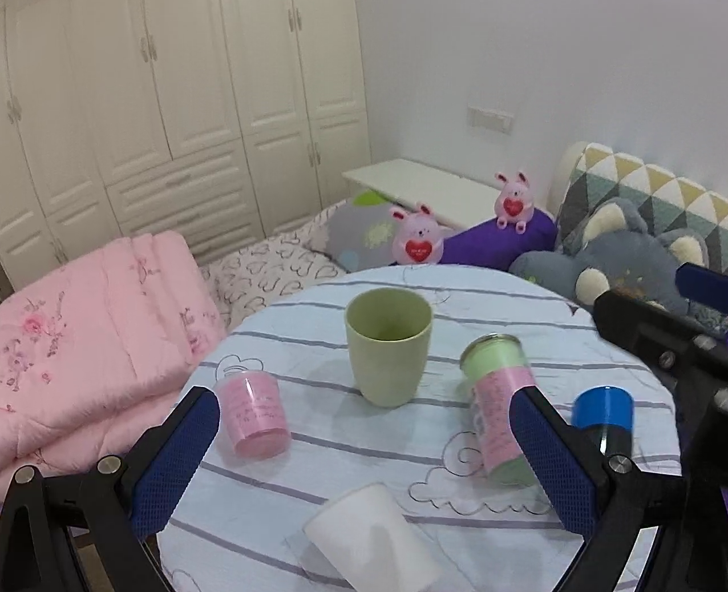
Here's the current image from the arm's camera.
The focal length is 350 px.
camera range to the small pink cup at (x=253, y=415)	28.7 cm.
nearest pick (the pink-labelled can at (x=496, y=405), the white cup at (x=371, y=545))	The white cup.
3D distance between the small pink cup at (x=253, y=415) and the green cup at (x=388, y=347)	13.3 cm.
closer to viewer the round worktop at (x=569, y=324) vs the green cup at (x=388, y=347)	The green cup.
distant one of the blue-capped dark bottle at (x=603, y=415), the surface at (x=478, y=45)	The surface at (x=478, y=45).
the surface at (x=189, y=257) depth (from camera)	121.2 cm.
